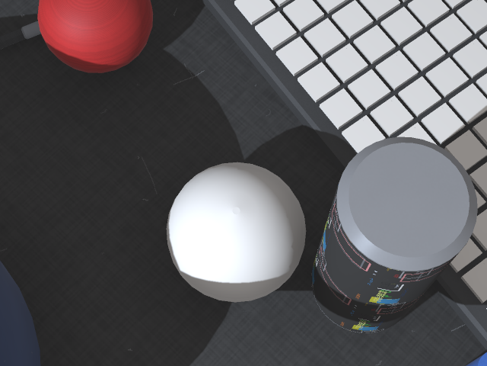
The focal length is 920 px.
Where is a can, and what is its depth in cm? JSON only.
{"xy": [391, 232], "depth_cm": 34.0}
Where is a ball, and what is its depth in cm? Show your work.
Pixel: (236, 232)
Opposite edges: (236, 162), (236, 301)
Apparent span = 301 - 162 = 139 px
Actual span ≈ 6.5 cm
Distance = focal length * actual span / apparent span = 920 * 6.5 / 139 = 43.0 cm
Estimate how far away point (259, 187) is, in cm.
42.0
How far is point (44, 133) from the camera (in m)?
0.50
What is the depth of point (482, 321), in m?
0.45
